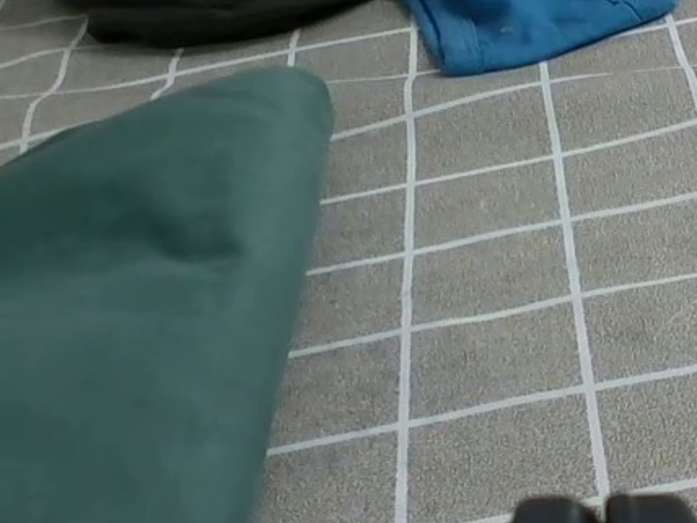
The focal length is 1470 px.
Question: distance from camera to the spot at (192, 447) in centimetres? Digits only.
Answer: 34.2

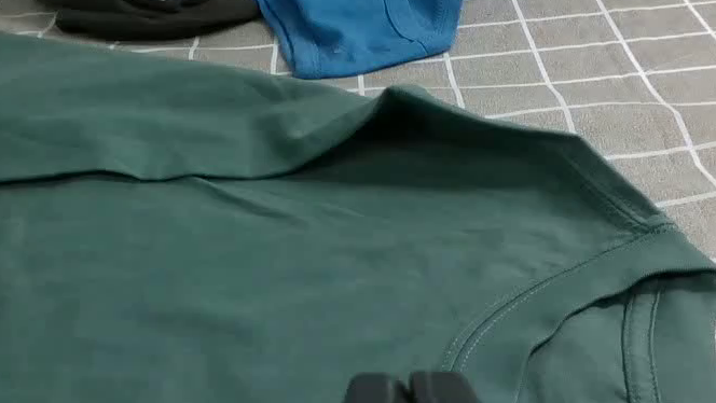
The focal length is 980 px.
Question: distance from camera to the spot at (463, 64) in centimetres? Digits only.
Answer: 52.5

